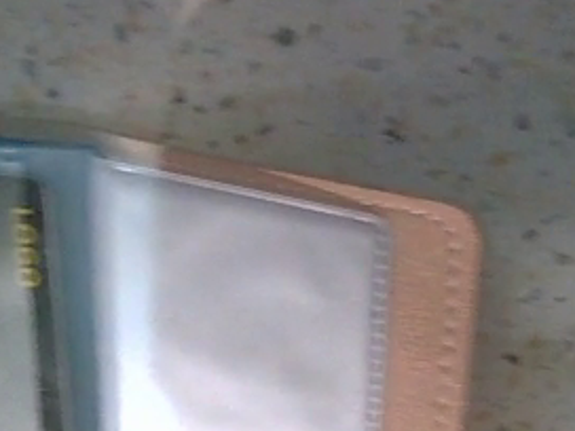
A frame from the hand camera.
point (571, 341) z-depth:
5.4 inches
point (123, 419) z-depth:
6.1 inches
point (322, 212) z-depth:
5.5 inches
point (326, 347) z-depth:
5.7 inches
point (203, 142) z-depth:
5.9 inches
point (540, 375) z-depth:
5.5 inches
